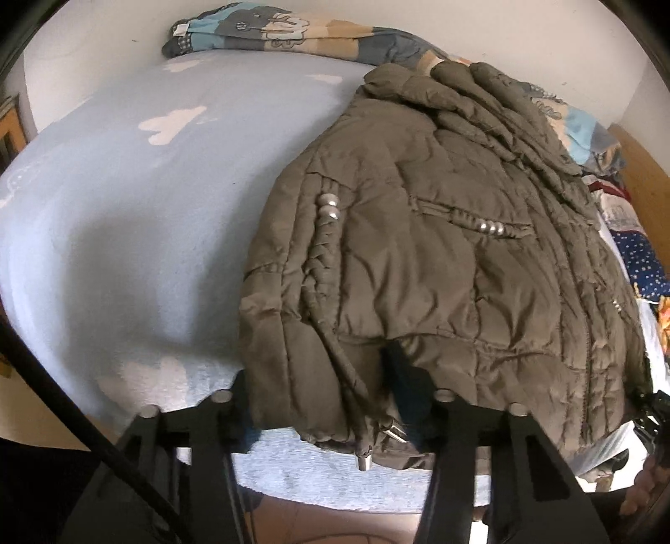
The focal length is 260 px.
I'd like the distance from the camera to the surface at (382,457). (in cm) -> about 10.0 centimetres
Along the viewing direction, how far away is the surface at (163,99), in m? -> about 0.267 metres
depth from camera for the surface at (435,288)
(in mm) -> about 128 millimetres
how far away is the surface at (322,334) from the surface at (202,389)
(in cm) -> about 7.7 centimetres
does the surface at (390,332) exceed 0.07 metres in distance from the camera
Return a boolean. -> true
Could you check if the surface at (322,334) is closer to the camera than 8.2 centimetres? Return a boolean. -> false
